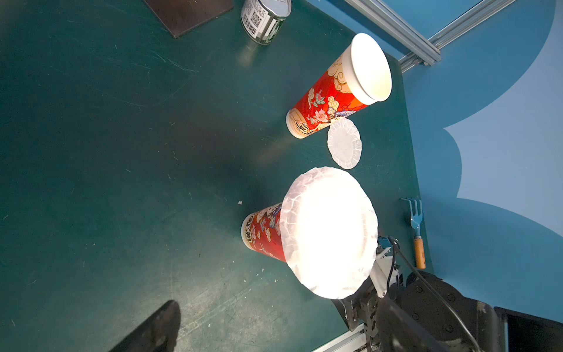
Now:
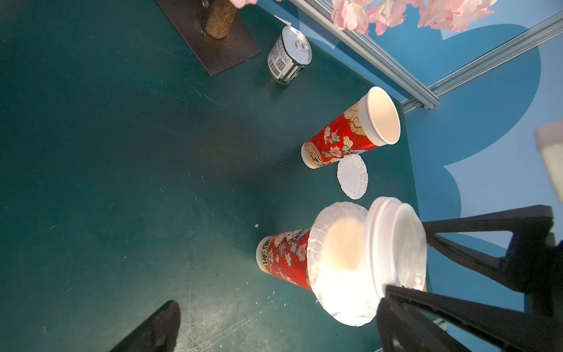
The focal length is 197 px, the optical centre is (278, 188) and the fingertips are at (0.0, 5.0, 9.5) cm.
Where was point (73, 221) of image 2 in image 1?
[29, 209]
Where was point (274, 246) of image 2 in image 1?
[256, 222]
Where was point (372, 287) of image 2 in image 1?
[356, 255]
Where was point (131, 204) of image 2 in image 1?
[95, 187]
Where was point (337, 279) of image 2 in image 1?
[316, 251]
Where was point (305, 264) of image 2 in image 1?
[280, 238]
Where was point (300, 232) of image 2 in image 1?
[279, 205]
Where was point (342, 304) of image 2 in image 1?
[322, 277]
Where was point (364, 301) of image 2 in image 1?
[349, 273]
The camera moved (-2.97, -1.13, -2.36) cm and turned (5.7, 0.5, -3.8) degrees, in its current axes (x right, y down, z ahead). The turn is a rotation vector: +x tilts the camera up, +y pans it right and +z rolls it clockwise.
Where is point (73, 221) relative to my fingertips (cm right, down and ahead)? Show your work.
In image 1: (29, 209)
Lens distortion: small
Without the rotation = (29, 209) rotated by (-5.7, -0.5, 3.8) degrees = (20, 212)
Shift in x = 20 − 73 = -53 px
Pixels from centre = 20 − 278 = -258 px
Depth = (focal length × move right − pixels from centre × move ahead) ÷ shift = (197 × (-2.97) − (-258) × (-2.36)) ÷ (-53) = (-585.09 − 608.88) ÷ (-53) = -1193.97 ÷ (-53) = 22.5 cm
Right of the camera ≈ -23.4 cm
Down from the camera ≈ 3.3 cm
Offset = (right, down, depth) − fingertips = (-23.4, 3.3, 22.5) − (0.0, 5.0, 9.5) = (-23.4, -1.7, 13.0) cm
Between the fingers? no
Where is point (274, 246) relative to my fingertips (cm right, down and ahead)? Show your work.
In image 1: (256, 222)
Lens distortion: small
Without the rotation = (256, 222) rotated by (-5.7, -0.5, 3.8) degrees = (251, 241)
Shift in x = 251 − 274 = -23 px
Pixels from centre = 251 − 278 = -27 px
Depth = (focal length × move right − pixels from centre × move ahead) ÷ shift = (197 × (-2.97) − (-27) × (-2.36)) ÷ (-23) = (-585.09 − 63.72) ÷ (-23) = -648.81 ÷ (-23) = 28.2 cm
Right of the camera ≈ -0.4 cm
Down from the camera ≈ 7.7 cm
Offset = (right, down, depth) − fingertips = (-0.4, 7.7, 28.2) − (0.0, 5.0, 9.5) = (-0.4, 2.7, 18.7) cm
Between the fingers? no
